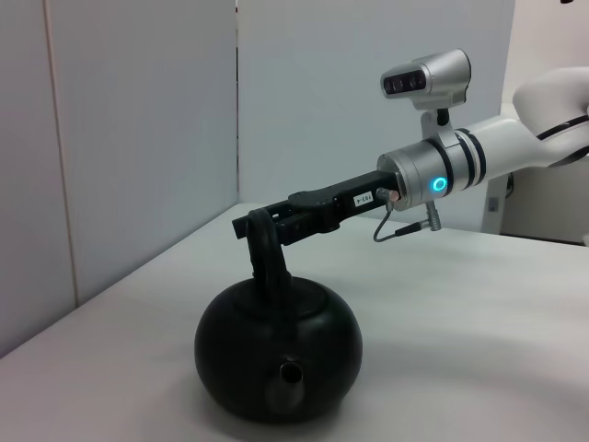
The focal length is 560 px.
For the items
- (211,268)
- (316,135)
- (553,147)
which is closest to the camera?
(553,147)

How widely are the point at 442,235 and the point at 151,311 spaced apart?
0.447m

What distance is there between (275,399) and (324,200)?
0.189m

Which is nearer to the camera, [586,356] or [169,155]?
[586,356]

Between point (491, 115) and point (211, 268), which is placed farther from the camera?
point (491, 115)

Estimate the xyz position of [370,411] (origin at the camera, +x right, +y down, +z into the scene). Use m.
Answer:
(0.065, 0.149, 0.448)

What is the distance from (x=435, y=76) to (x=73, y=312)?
427 millimetres

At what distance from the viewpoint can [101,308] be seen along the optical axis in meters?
0.599

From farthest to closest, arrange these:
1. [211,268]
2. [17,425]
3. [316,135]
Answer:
[316,135], [211,268], [17,425]

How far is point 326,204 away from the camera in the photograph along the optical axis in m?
0.489

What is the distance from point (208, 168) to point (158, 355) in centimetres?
38.6

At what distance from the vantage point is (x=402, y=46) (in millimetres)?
809

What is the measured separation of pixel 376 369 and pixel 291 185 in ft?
1.569

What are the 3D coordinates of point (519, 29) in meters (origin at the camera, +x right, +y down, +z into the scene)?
(0.937, -0.787, 2.294)

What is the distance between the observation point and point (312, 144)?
89.8 centimetres

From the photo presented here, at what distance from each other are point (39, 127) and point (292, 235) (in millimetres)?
257

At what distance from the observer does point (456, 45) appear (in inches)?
30.99

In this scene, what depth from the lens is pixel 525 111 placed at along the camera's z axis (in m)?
0.528

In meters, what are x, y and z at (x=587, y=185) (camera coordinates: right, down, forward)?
(1.038, -0.131, 1.964)

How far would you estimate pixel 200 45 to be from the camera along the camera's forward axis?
776mm

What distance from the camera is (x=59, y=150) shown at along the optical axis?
1.814 feet

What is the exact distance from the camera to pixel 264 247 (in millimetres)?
397

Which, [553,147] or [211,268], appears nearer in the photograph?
[553,147]
